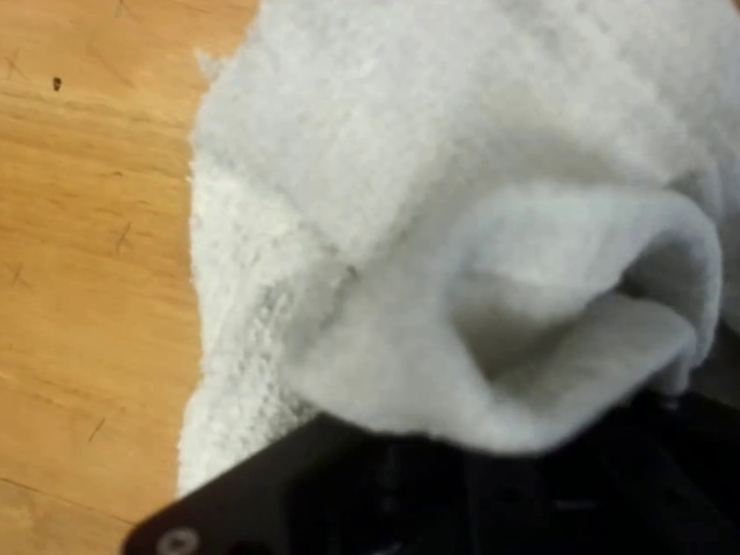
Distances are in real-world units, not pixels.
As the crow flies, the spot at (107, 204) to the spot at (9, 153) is 5 cm.
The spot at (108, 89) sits 29 cm from the camera.
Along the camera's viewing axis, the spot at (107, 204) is 31 cm out.
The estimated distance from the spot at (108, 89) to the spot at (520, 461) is 26 cm.
